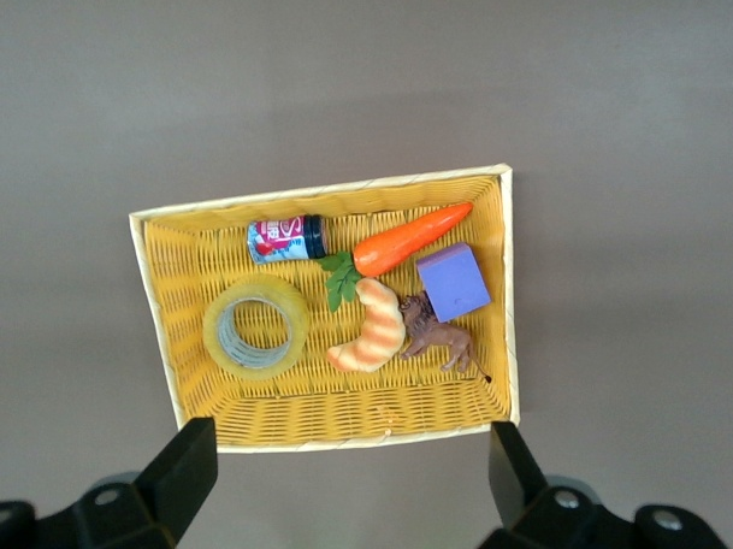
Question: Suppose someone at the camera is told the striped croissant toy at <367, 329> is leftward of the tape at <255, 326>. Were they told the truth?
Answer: No

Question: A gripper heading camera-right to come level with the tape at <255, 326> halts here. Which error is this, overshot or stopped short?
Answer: Overshot

